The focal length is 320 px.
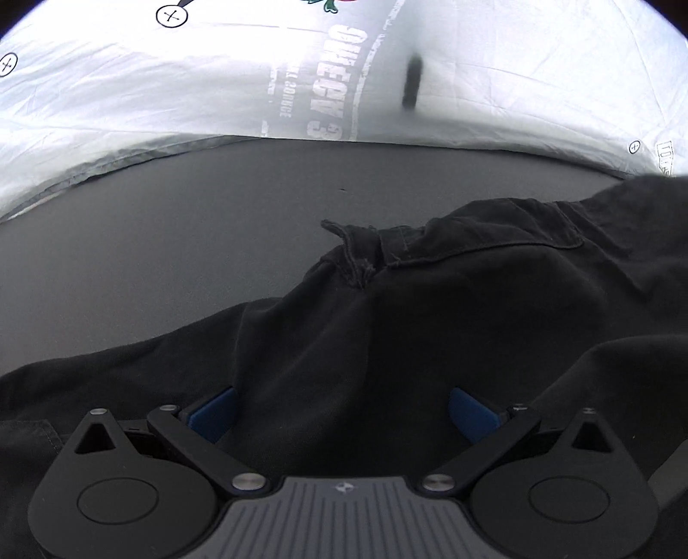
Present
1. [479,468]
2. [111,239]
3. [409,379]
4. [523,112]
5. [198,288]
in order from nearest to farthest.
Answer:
[479,468] < [409,379] < [198,288] < [111,239] < [523,112]

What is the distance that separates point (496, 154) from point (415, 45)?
12.9 centimetres

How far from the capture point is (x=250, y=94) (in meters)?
0.22

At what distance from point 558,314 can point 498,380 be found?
54mm

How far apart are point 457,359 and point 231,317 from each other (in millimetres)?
104

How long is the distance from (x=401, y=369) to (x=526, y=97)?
12.03 inches

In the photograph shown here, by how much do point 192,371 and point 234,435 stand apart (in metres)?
0.04

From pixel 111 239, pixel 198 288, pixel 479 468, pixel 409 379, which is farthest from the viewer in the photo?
pixel 111 239

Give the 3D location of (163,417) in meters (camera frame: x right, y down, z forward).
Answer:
(-0.055, 0.032, 0.083)

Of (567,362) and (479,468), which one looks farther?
(567,362)

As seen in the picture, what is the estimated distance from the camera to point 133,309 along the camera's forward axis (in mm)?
167

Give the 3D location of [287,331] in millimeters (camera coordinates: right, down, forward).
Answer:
(-24, 7, 134)

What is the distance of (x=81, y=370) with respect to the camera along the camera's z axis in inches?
4.73

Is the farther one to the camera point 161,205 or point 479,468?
point 161,205

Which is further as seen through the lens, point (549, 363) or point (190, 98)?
point (190, 98)

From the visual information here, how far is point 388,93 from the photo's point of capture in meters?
0.24

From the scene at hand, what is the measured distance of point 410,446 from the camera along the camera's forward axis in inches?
4.62

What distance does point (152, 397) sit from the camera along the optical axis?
0.403ft

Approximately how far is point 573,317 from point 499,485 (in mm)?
130

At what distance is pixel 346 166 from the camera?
0.23 meters

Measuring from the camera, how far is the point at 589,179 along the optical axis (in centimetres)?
25.5

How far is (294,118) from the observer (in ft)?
0.79

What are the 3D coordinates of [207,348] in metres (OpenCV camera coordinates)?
(-0.062, 0.016, 0.137)
